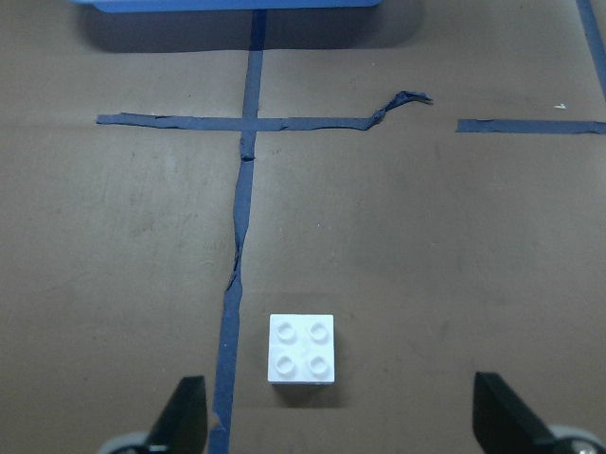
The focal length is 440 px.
1. How far ahead of the fingertips is the white block seen at (301, 340), measured along the gripper's pointing direction (m)?
0.054 m
2. sideways offset the white block seen at (301, 340) vs gripper
Measure in m.
Left by 0.014 m
